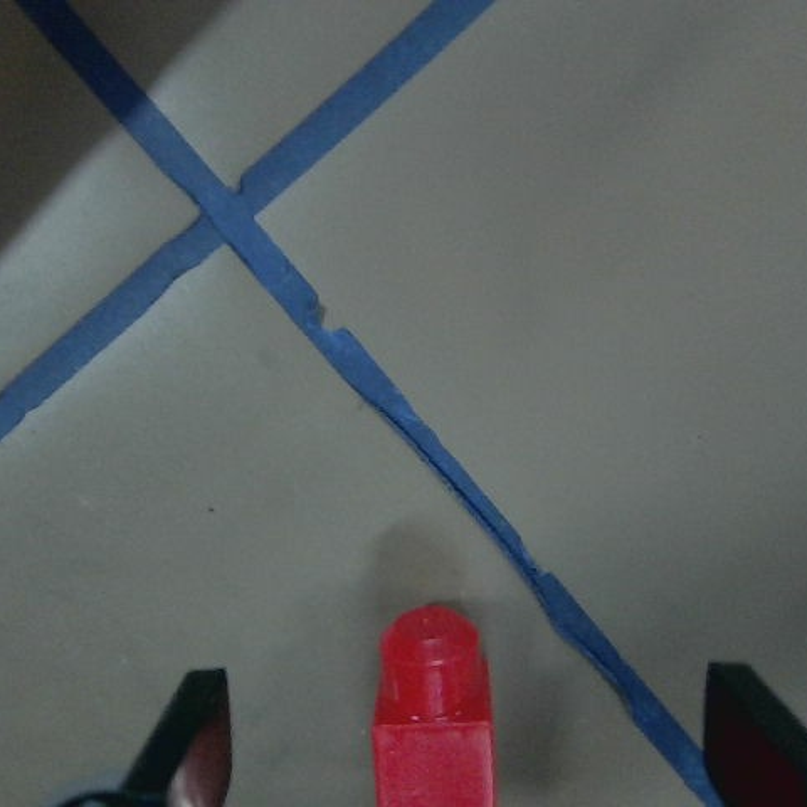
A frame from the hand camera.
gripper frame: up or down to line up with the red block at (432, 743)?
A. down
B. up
A
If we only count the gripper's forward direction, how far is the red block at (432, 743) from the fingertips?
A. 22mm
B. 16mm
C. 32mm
C
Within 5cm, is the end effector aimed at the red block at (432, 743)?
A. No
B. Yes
B
